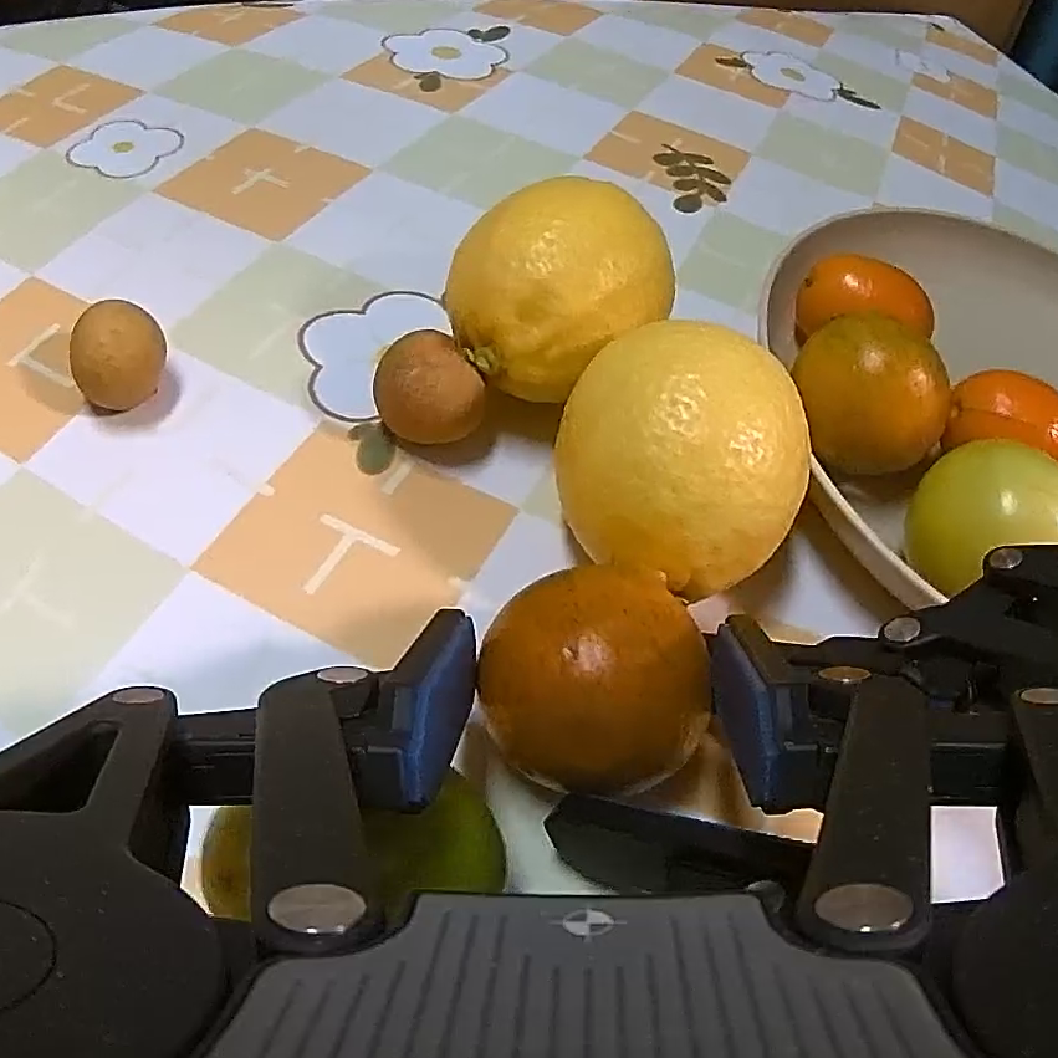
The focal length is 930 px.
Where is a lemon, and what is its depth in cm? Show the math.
Pixel: (684, 441)
Edge pixels: (567, 405), (800, 502)
Size in pixels = sqrt((800 - 567)^2 + (502 - 405)^2) = 252 px
Actual size ≈ 5.5 cm
Distance = focal length * actual size / size in pixels = 930 * 5.5 / 252 = 20.3 cm
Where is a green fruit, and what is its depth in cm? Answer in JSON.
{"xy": [995, 492], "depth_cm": 19.8}
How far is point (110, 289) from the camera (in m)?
0.24
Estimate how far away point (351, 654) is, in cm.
18.7
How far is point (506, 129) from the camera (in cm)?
35.2
